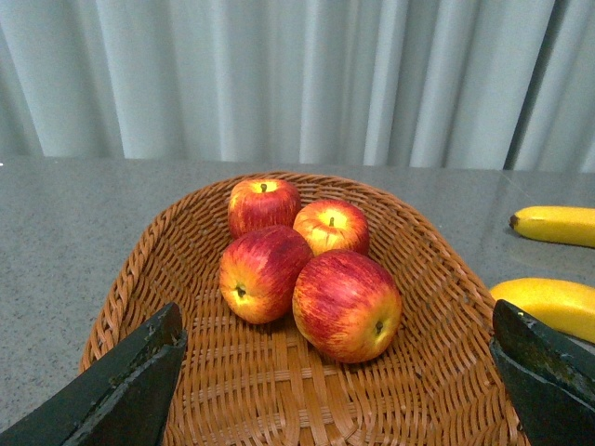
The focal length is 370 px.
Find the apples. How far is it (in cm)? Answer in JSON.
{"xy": [346, 305], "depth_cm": 22.3}
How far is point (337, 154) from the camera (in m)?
0.661
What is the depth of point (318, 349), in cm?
24.5
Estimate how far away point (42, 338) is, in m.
0.281
